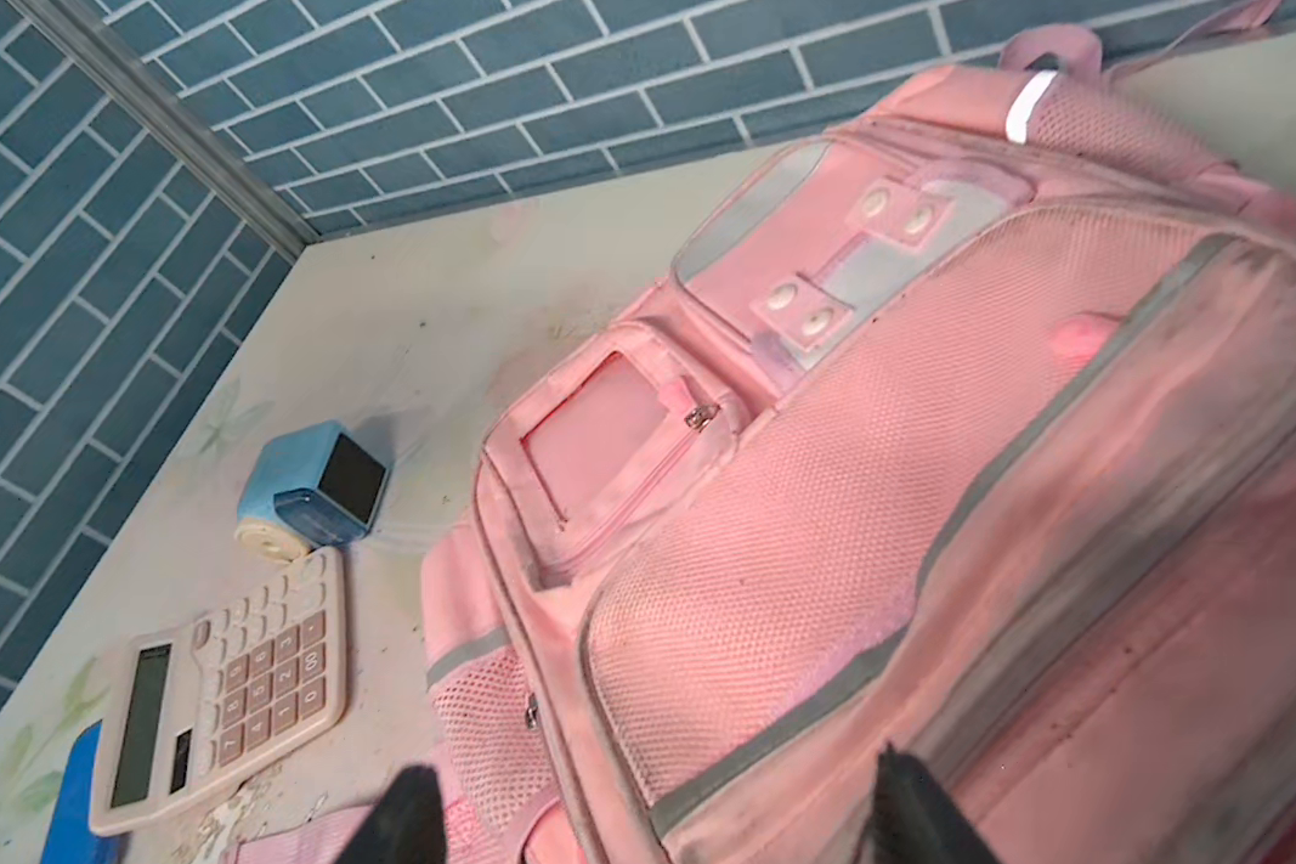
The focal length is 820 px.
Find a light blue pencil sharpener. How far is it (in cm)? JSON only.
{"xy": [312, 493], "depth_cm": 51.7}
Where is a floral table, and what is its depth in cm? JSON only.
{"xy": [422, 323], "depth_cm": 66.9}
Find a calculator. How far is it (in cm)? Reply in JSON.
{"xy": [227, 694], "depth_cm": 48.6}
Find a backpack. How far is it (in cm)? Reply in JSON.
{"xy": [1035, 579], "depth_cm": 19.2}
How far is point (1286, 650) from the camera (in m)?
0.178
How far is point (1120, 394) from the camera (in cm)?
21.1
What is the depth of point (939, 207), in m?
0.368
